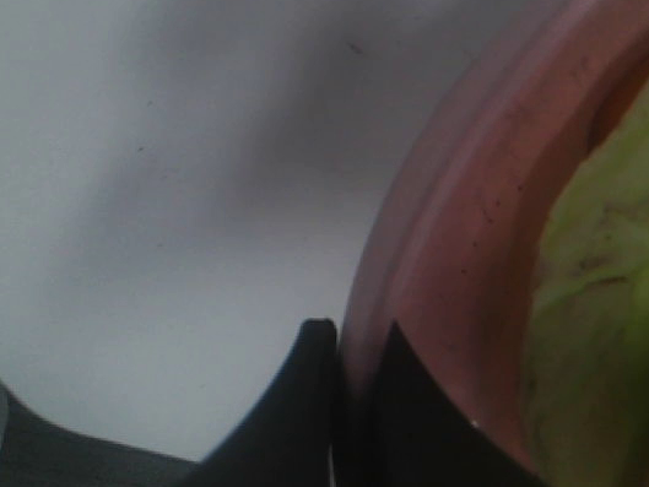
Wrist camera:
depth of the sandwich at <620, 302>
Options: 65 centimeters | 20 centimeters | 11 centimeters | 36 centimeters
11 centimeters

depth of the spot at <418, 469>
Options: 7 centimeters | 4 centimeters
7 centimeters

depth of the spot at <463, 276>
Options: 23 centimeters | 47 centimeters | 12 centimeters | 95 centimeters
12 centimeters

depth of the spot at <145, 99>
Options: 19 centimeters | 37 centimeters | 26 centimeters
19 centimeters

